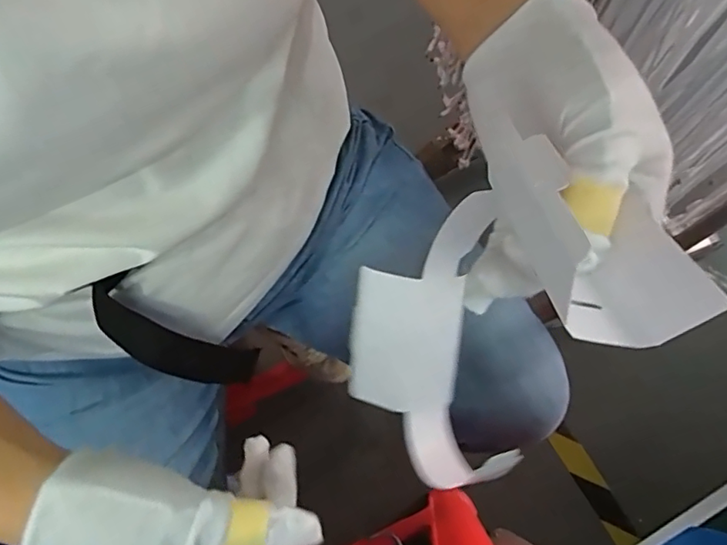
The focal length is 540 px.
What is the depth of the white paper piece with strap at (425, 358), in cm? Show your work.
Edges: (460, 202), (489, 481)
Physical size ≈ 15.3 cm
Size in pixels = √((489 − 460)² + (481 − 202)²) = 281 px
Depth = focal length × physical size / size in pixels = 540 × 15.3 / 281 = 29.4 cm
